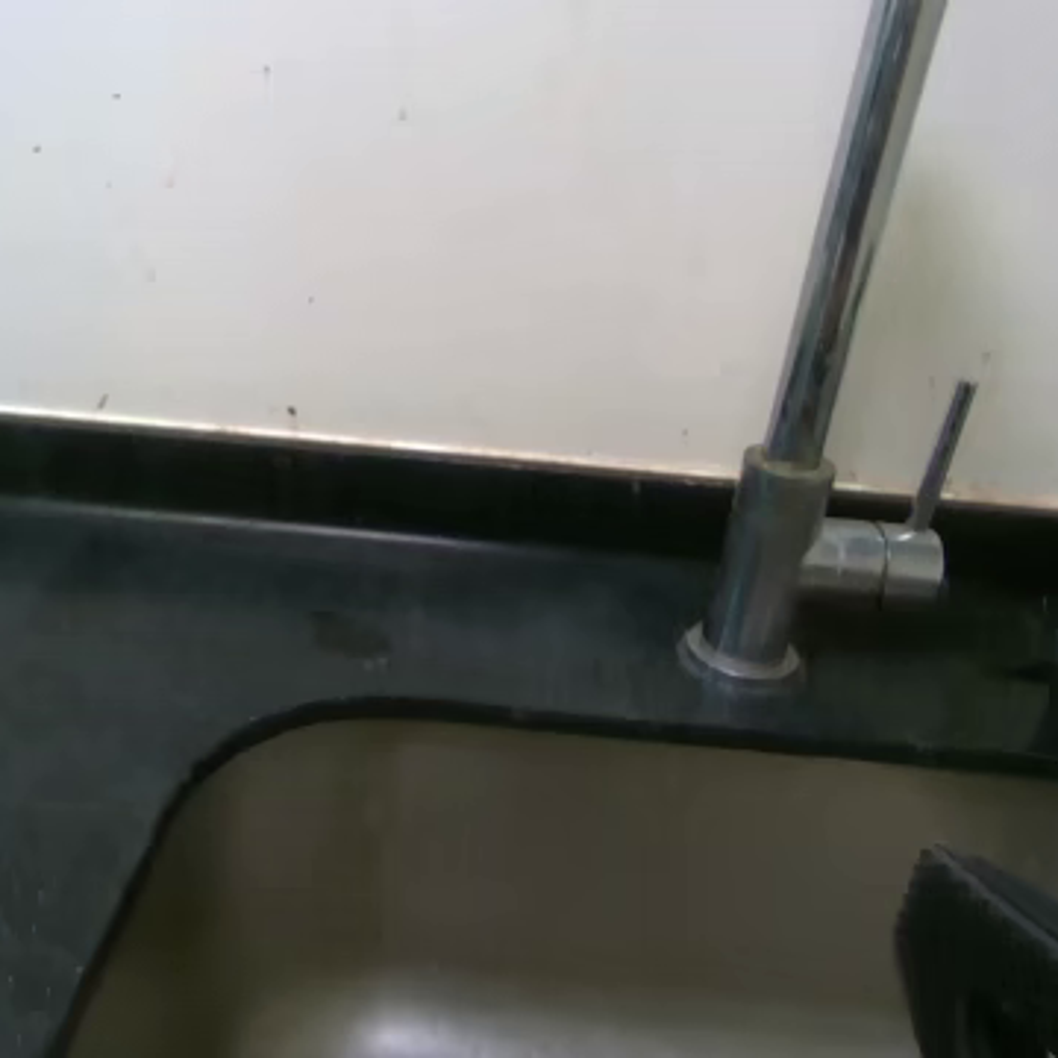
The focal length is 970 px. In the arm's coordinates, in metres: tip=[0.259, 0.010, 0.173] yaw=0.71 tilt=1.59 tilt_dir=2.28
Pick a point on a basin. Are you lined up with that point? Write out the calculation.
Basin: pixel (427, 891)
Where the gripper would land if lowered vertically: below the picture
Offset right in the picture ≈ 0.002 m
Offset up in the picture ≈ 0.230 m
Picture right, in the arm's axes = (cos(yaw), sin(yaw)) = (cos(0.71), sin(0.71)) = (0.758, 0.652)
Picture up, in the arm's axes = (-sin(yaw), cos(yaw)) = (-0.652, 0.758)
Move = offset right × picture right + offset up × picture up = 0.002 × (0.758, 0.652) + 0.230 × (-0.652, 0.758) = (-0.148, 0.176) m
Goal = tip + move = (0.259, 0.010) + (-0.148, 0.176) = (0.111, 0.186) m
Length of the move = √((-0.148)² + 0.176²) = 0.230 m
Lined up (within 0.02 m)? 0.230 ≥ 0.02, so no
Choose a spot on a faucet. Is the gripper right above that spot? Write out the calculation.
Faucet: pixel (794, 548)
Where the gripper would land if lowered vertically: below the picture
Offset right in the picture ≈ 0.146 m
Offset up in the picture ≈ 0.277 m
Picture right, in the arm's axes = (cos(yaw), sin(yaw)) = (cos(0.71), sin(0.71)) = (0.758, 0.652)
Picture up, in the arm's axes = (-sin(yaw), cos(yaw)) = (-0.652, 0.758)
Move = offset right × picture right + offset up × picture up = 0.146 × (0.758, 0.652) + 0.277 × (-0.652, 0.758) = (-0.070, 0.305) m
Goal = tip + move = (0.259, 0.010) + (-0.070, 0.305) = (0.189, 0.315) m
Length of the move = √((-0.070)² + 0.305²) = 0.313 m
Lined up (within 0.02 m)? 0.313 ≥ 0.02, so no
